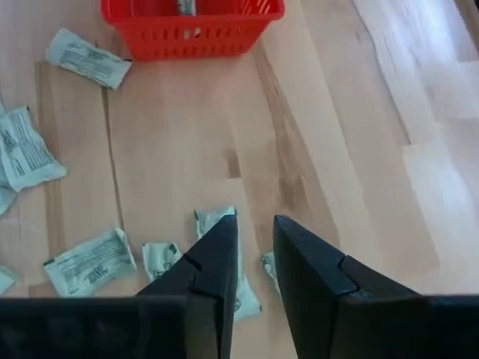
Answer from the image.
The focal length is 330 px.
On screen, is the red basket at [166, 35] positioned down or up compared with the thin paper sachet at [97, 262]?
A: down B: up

B

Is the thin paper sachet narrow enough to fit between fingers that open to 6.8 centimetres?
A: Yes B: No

A

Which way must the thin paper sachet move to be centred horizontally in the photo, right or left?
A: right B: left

A

